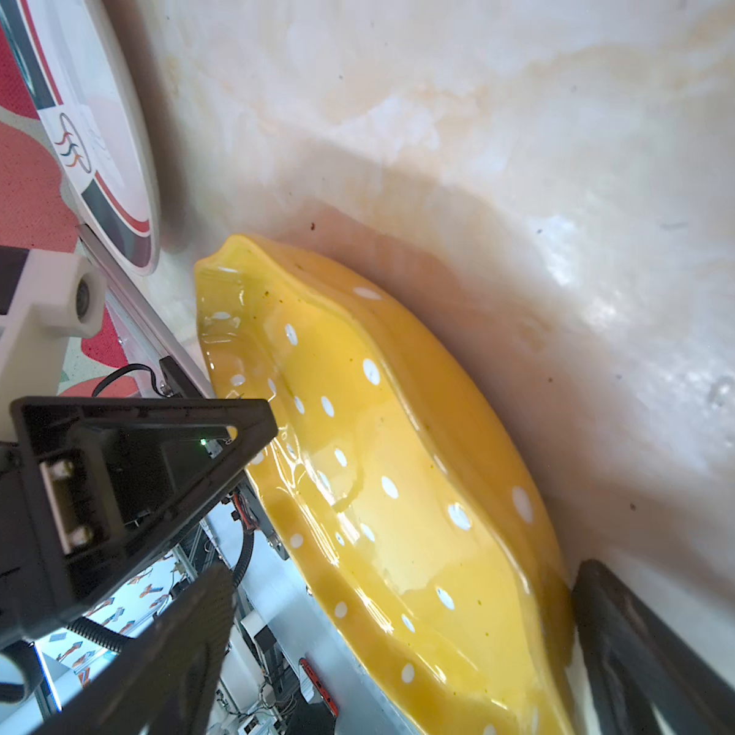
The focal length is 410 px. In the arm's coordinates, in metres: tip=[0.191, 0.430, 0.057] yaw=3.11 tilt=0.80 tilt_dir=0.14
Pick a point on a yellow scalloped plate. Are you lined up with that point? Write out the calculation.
Yellow scalloped plate: at (400, 498)
Spot straight below the gripper: (497, 478)
Offset right in the image ~ -0.029 m
Offset up in the image ~ -0.026 m
Image right, in the arm's axes = (cos(yaw), sin(yaw)) = (cos(3.11), sin(3.11)) = (-1.000, 0.032)
Image up, in the arm's axes = (-sin(yaw), cos(yaw)) = (-0.032, -1.000)
Move = offset right * image right + offset up * image up = -0.029 * (-1.000, 0.032) + (-0.026) * (-0.032, -1.000) = (0.030, 0.025) m
New position = tip + move = (0.191, 0.430) + (0.030, 0.025) = (0.221, 0.455) m
Length of the move = sqrt(0.030**2 + 0.025**2) = 0.039 m
Lined up (within 0.02 m)? 0.039 >= 0.02, so no
